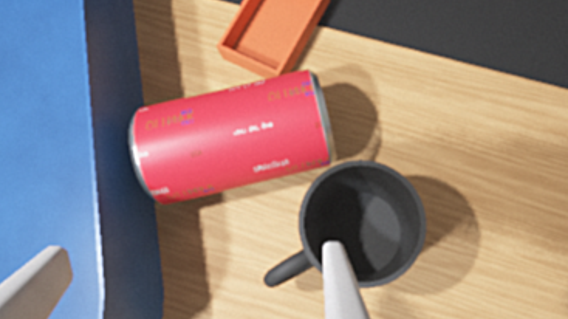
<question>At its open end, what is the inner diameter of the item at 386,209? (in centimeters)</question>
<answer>6.6</answer>
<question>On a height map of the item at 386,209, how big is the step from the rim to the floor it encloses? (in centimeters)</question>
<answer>5.9</answer>
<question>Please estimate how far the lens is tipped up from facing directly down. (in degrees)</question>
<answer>16</answer>
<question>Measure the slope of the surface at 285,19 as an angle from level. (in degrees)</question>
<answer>0</answer>
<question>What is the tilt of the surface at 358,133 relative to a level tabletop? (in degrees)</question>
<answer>0</answer>
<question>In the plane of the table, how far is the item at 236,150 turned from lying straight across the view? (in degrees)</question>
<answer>12</answer>
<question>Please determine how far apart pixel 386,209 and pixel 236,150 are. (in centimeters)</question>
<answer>11.3</answer>
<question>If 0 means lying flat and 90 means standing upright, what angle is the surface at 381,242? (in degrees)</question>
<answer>0</answer>
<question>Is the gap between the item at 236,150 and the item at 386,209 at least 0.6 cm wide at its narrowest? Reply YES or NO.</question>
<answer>YES.</answer>
